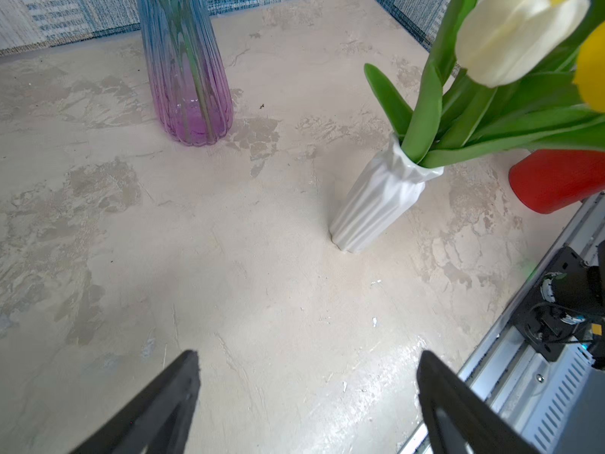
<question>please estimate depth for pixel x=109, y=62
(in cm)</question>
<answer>42.0 cm</answer>
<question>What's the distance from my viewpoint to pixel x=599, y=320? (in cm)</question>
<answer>39.1 cm</answer>
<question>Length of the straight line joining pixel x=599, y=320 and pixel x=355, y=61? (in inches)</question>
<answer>24.2 in</answer>
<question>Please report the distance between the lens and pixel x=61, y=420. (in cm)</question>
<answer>25.0 cm</answer>
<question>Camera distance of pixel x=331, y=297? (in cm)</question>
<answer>33.6 cm</answer>
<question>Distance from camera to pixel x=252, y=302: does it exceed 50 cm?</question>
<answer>no</answer>
